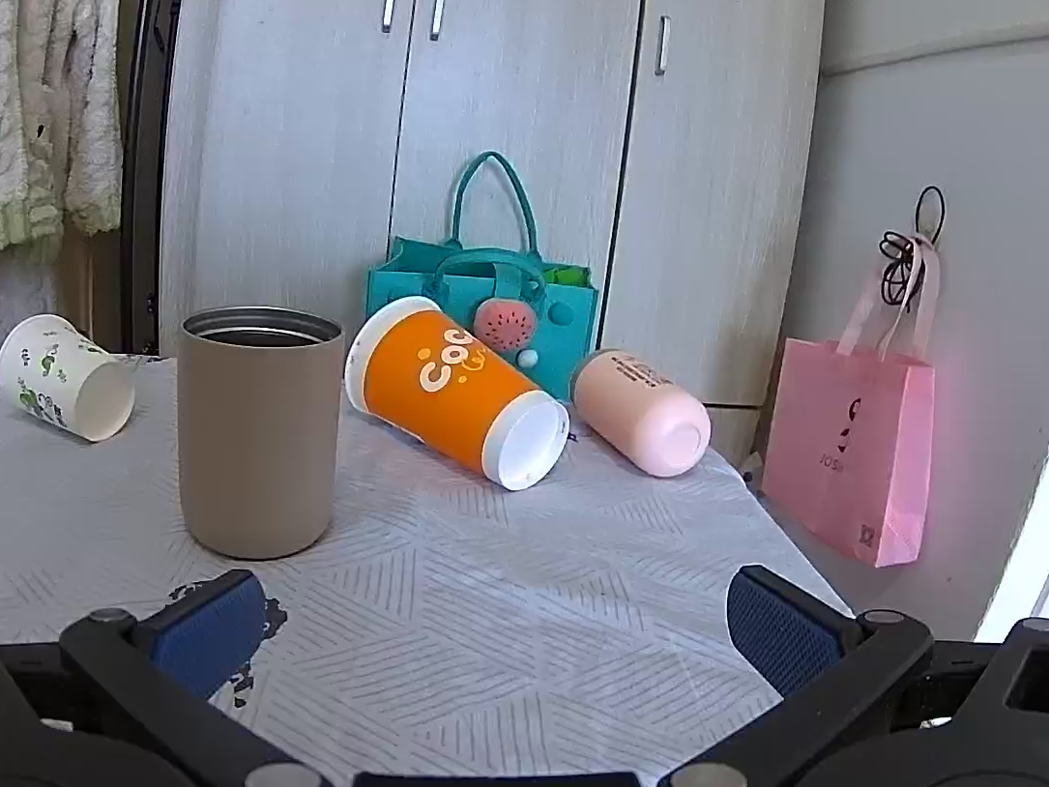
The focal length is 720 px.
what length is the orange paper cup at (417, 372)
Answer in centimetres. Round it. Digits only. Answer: 16
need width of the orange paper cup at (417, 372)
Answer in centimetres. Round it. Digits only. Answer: 7
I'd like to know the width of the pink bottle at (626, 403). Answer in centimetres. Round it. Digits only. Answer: 6
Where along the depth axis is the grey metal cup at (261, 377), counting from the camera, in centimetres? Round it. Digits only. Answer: 28
